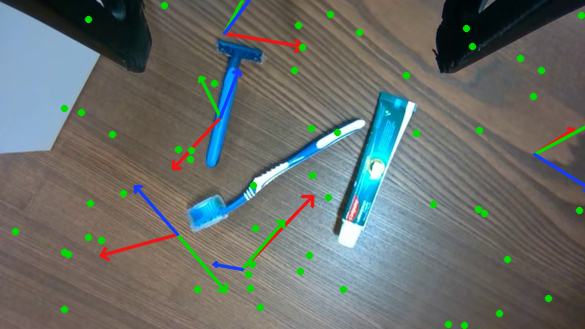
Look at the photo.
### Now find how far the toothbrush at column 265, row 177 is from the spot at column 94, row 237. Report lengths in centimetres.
approximately 18.1 cm

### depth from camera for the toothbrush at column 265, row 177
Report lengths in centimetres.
approximately 27.6 cm

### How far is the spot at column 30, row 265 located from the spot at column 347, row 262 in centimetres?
approximately 31.5 cm

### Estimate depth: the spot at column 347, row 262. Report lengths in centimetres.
approximately 29.6 cm

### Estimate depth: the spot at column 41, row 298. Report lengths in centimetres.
approximately 29.8 cm

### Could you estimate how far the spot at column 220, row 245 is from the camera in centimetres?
approximately 29.3 cm

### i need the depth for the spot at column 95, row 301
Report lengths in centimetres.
approximately 29.9 cm

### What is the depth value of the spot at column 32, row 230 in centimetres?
approximately 29.0 cm

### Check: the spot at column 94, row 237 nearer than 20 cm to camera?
no

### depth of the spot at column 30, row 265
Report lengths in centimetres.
approximately 29.4 cm

